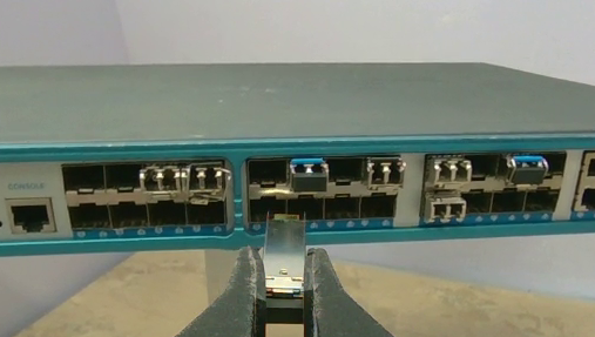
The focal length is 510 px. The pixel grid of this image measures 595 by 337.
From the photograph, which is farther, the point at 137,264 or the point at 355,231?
the point at 137,264

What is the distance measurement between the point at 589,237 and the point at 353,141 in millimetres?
506

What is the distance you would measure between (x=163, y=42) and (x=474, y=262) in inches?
21.11

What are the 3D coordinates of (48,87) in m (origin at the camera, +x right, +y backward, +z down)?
(-0.147, -0.303, -0.048)

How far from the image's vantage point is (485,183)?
19.7 centimetres

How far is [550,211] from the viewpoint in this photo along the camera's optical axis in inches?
8.09

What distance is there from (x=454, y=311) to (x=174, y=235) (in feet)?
1.507

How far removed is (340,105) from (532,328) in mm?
403

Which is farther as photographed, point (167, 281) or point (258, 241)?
point (167, 281)

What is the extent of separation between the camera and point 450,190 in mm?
194

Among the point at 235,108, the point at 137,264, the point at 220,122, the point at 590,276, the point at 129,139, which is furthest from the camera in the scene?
the point at 137,264

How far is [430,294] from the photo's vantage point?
60.3cm

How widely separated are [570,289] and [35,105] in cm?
59.9

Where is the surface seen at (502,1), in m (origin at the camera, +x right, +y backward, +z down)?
(0.211, -0.538, -0.171)

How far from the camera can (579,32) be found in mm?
511

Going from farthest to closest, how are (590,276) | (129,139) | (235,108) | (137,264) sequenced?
1. (137,264)
2. (590,276)
3. (235,108)
4. (129,139)

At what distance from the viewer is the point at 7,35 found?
0.631 metres

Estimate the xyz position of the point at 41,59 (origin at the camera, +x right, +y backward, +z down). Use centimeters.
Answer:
(-33.5, -67.1, -14.2)

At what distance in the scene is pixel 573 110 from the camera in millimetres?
242

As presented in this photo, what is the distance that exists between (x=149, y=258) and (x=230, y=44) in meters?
0.342

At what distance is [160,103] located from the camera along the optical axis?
252 mm

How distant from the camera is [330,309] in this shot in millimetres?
101

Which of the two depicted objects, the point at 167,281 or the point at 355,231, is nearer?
the point at 355,231
